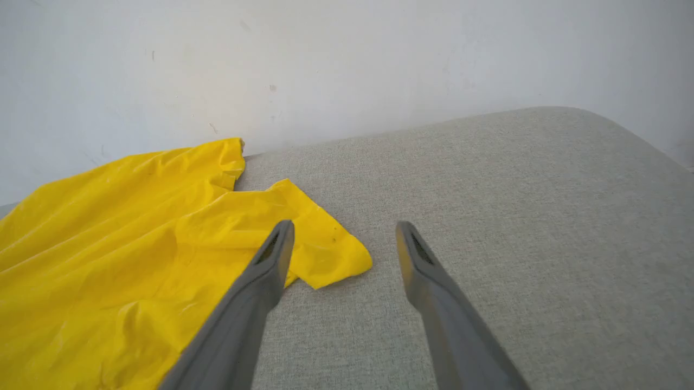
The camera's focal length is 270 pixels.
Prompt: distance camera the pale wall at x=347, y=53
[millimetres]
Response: approximately 379 mm

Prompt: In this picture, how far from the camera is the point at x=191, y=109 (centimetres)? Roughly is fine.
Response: approximately 43 cm

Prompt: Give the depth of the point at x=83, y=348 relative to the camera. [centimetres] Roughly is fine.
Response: approximately 16 cm

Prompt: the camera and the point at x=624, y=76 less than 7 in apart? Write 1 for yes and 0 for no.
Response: 0

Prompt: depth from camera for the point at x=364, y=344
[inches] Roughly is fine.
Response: approximately 6 in

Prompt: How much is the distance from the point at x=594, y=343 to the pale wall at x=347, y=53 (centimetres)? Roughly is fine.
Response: approximately 39 cm

